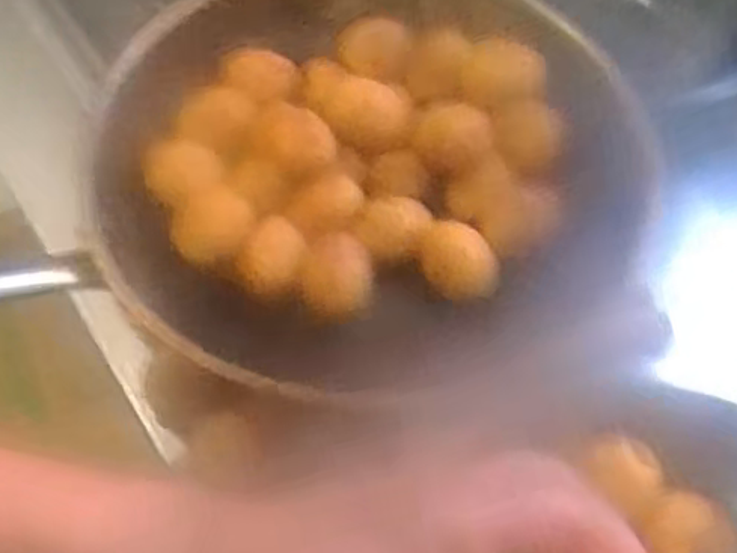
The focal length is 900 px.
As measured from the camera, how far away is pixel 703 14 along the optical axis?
0.748 metres

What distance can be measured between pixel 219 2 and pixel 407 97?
0.144 m

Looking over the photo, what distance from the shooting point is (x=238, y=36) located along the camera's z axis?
0.624 metres

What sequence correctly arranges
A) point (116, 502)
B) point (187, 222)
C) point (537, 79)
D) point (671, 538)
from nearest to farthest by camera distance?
point (116, 502) < point (671, 538) < point (187, 222) < point (537, 79)

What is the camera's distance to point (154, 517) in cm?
28.3

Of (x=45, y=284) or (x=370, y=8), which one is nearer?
(x=45, y=284)

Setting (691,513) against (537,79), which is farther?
(537,79)

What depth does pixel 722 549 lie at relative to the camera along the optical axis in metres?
0.467

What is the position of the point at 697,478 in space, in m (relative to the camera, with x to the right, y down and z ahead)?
(0.168, 0.104, 0.466)

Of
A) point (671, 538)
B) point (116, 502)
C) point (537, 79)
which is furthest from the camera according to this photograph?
point (537, 79)

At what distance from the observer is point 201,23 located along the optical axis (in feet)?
2.005

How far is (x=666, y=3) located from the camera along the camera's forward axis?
0.768 metres

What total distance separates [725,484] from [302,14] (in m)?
0.404

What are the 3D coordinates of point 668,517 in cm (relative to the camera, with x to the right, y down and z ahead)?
(15.2, 12.2, 46.0)

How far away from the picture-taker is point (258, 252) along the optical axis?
54.0 cm

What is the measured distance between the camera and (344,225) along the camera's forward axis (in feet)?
1.864

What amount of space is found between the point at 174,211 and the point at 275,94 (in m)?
0.118

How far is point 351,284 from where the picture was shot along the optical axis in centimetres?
55.6

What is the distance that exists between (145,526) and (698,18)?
0.651 m

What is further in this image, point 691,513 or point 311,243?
point 311,243

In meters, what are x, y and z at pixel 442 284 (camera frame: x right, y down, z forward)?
(0.047, 0.005, 0.568)

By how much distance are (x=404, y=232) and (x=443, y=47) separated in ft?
0.420

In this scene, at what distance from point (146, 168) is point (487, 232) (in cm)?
21.7
